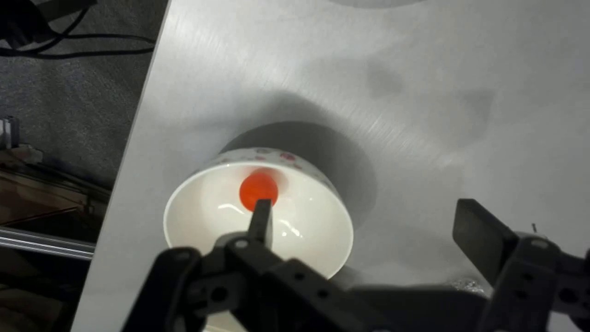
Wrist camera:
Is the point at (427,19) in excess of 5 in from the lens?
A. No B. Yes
B.
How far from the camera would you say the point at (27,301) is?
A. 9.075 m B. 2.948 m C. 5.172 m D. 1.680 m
D.
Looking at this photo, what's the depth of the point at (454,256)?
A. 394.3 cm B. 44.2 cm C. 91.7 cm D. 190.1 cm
B.
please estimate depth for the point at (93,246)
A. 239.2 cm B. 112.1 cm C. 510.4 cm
B.
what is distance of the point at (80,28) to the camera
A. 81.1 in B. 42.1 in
B.
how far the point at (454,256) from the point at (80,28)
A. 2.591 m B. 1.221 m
B.
